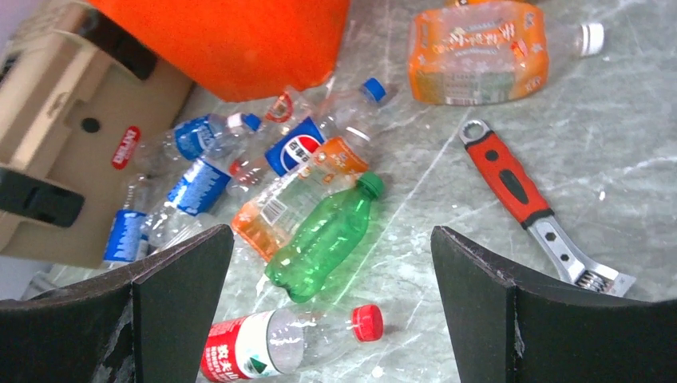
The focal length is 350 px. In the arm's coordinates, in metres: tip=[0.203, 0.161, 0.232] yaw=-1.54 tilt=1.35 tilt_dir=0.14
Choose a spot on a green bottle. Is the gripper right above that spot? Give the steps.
Green bottle: at (330, 233)
Spot straight below the gripper: (444, 301)
Error right in the picture ≈ -0.098 m
Error up in the picture ≈ 0.067 m
Picture right, in the arm's axes = (cos(yaw), sin(yaw)) = (cos(-1.54), sin(-1.54)) = (0.031, -1.000)
Picture up, in the arm's axes = (-sin(yaw), cos(yaw)) = (1.000, 0.031)
Move = error right * picture right + error up * picture up = -0.098 * (0.031, -1.000) + 0.067 * (1.000, 0.031) = (0.064, 0.100) m
Goal = tip + move = (0.203, 0.161) + (0.064, 0.100) = (0.267, 0.261) m
Distance to move = sqrt(0.064^2 + 0.100^2) = 0.119 m
Lined up (within 0.02 m)? 0.119 >= 0.02, so no
